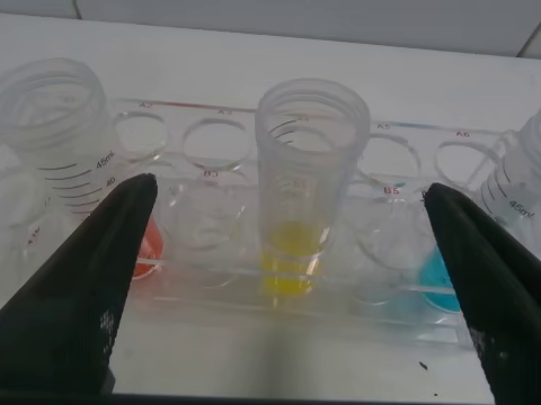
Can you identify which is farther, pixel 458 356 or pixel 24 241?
pixel 24 241

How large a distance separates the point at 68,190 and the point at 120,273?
36 mm

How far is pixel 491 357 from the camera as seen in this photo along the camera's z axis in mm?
87

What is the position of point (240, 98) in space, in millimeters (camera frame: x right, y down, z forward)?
(-23, -80, 283)

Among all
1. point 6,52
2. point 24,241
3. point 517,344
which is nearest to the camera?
point 517,344

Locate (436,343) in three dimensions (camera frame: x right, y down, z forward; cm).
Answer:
(8.4, 7.1, 18.5)

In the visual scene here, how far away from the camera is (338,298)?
0.194 meters

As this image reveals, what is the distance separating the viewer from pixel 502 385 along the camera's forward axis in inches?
3.27

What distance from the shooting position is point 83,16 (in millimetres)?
324

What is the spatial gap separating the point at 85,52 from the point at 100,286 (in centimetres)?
29.8

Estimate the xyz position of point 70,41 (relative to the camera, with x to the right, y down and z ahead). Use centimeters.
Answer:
(-17.6, -14.3, 31.6)

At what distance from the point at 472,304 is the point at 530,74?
1.019 ft

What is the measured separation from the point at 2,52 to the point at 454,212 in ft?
1.217

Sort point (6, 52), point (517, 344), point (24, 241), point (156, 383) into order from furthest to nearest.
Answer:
1. point (6, 52)
2. point (24, 241)
3. point (156, 383)
4. point (517, 344)

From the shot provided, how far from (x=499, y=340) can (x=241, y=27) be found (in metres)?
0.316

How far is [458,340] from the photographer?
0.186 m

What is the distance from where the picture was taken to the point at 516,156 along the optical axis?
0.108m

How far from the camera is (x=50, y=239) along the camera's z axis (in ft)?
0.681

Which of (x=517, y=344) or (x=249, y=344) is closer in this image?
(x=517, y=344)

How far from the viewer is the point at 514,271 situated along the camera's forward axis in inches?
3.32

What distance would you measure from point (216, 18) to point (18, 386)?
32.4 centimetres

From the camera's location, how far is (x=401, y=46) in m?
0.331

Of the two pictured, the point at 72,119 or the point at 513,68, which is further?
the point at 513,68
